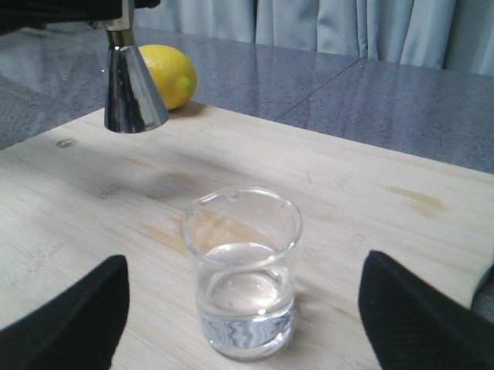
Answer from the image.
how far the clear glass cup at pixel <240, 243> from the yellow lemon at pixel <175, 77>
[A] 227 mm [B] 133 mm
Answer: A
